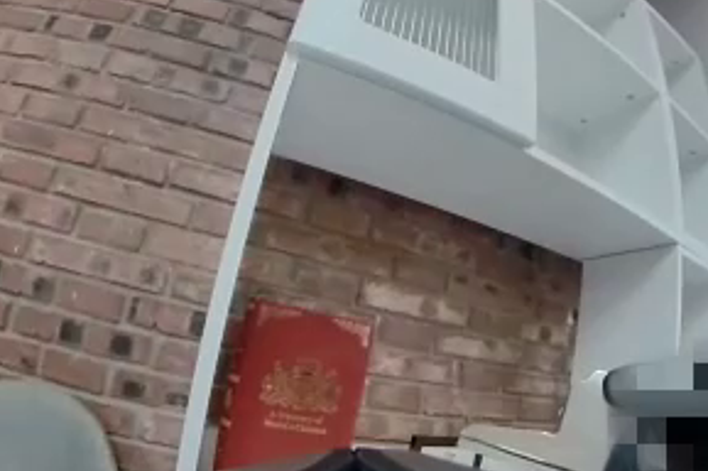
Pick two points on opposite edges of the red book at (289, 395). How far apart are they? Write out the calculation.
Actual size ≈ 17.8 cm
Opposite edges: (228, 383), (358, 409)
Apparent size = sqrt((358 - 228)^2 + (409 - 383)^2) = 133 px
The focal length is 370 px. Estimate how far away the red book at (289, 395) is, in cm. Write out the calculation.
Distance from the camera = focal length * actual size / apparent size = 370 * 17.8 / 133 = 49.5 cm
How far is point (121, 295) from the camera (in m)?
0.527
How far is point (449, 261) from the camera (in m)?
0.740
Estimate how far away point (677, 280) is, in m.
0.541
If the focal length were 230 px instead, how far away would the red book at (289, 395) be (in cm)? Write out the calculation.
Distance from the camera = focal length * actual size / apparent size = 230 * 17.8 / 133 = 30.8 cm
